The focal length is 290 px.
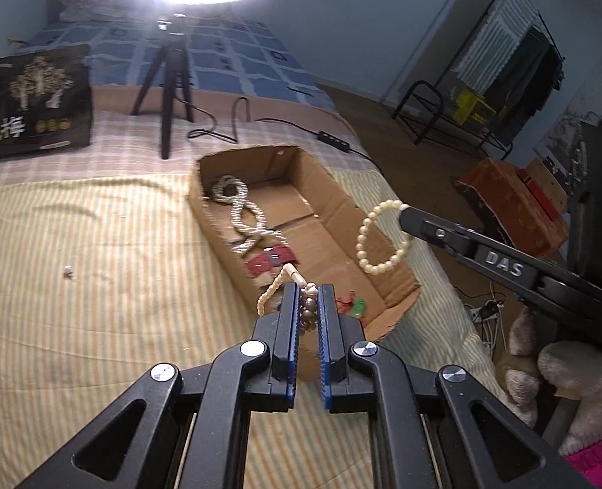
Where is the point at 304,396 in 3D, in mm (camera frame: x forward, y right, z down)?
(257, 3, 150)

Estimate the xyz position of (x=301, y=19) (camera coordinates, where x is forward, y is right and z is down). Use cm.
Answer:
(131.9, -0.5, -130.8)

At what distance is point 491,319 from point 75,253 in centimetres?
126.2

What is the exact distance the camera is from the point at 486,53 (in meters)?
1.343

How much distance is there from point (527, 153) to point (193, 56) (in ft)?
10.954

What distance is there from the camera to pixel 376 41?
1.564m

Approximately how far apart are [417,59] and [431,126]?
65.7cm

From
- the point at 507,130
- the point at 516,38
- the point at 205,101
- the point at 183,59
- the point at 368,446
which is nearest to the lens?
the point at 368,446

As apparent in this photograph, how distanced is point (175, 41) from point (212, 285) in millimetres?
313

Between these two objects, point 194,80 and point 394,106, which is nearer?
point 194,80

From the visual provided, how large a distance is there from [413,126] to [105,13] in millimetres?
2062

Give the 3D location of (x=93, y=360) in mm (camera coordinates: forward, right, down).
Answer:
(193, -182, 108)

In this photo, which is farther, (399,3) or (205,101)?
(399,3)

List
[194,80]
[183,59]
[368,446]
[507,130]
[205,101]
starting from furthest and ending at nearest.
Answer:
[507,130] → [194,80] → [205,101] → [183,59] → [368,446]

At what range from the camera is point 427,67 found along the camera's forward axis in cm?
182.3

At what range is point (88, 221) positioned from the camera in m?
0.261

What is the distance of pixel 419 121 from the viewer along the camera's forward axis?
210.4 cm

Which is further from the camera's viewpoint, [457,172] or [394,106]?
[394,106]

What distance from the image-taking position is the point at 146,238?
11.28 inches

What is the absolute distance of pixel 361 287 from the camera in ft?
1.180

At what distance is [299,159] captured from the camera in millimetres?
399

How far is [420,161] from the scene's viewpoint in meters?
1.612

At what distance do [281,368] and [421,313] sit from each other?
0.369 m
